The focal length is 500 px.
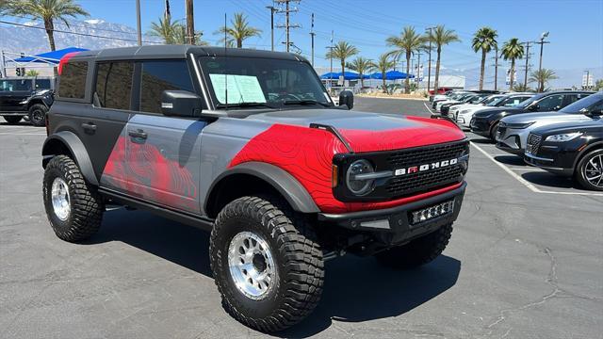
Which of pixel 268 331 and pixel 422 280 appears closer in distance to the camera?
pixel 268 331

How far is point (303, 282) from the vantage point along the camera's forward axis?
315cm

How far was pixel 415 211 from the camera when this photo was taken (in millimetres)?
3441

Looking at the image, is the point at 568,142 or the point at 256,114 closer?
the point at 256,114

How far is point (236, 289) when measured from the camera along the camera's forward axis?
3.55 meters

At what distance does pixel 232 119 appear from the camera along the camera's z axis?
12.2 feet

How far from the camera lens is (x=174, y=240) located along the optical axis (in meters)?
5.45

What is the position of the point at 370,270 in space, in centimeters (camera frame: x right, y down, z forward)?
(65, 95, 471)

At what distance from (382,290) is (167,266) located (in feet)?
6.53

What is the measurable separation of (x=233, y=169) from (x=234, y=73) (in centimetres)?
110

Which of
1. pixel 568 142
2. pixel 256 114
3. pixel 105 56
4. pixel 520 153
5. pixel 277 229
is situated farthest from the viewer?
pixel 520 153

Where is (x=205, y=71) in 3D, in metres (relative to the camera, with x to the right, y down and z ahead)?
(-0.78, -0.80, 4.09)

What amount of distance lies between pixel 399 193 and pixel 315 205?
24.6 inches

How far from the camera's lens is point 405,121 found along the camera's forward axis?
399cm

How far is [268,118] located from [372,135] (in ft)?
2.81

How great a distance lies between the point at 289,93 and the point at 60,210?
285cm

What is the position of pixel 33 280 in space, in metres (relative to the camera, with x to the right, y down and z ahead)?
(-2.30, 0.95, 4.30)

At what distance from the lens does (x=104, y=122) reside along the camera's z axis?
4754 millimetres

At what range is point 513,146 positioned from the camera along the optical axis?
1107 centimetres

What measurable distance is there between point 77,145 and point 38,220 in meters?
1.74

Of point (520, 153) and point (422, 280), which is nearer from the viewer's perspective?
point (422, 280)

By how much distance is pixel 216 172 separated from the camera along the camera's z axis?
12.1 feet

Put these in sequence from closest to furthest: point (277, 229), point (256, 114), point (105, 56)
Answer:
1. point (277, 229)
2. point (256, 114)
3. point (105, 56)
